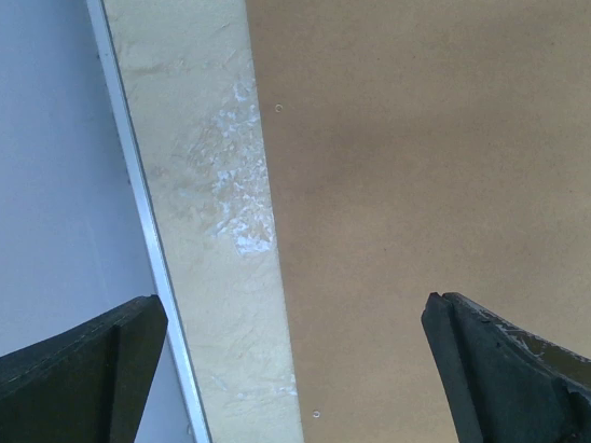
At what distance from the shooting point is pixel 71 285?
0.29m

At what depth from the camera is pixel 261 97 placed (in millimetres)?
275

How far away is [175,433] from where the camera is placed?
335mm

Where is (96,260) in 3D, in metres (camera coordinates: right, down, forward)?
(-0.132, 0.026, 0.315)

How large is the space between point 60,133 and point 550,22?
292 mm

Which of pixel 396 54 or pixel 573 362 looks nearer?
pixel 573 362

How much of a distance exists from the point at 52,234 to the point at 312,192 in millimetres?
156

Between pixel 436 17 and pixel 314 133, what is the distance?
0.298ft

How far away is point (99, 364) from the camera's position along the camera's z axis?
0.11 metres

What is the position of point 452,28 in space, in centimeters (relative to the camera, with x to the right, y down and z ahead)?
(8.4, -10.4, 24.4)

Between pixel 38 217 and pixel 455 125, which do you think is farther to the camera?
pixel 38 217

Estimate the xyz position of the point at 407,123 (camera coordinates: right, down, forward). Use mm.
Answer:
(63, -55, 258)

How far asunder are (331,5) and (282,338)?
7.95 inches

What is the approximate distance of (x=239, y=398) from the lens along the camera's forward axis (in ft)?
1.03

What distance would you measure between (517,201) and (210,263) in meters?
0.19

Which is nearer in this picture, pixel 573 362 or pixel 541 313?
pixel 573 362

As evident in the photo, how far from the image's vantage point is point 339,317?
287 mm

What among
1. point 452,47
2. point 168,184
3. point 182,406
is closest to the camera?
point 452,47

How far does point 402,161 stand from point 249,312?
0.444ft

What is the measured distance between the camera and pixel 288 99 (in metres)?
0.27

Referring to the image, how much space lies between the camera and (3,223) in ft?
0.82

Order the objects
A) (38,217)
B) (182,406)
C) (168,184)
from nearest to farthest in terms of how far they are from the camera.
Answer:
(38,217), (168,184), (182,406)

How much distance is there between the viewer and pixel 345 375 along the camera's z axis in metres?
0.29
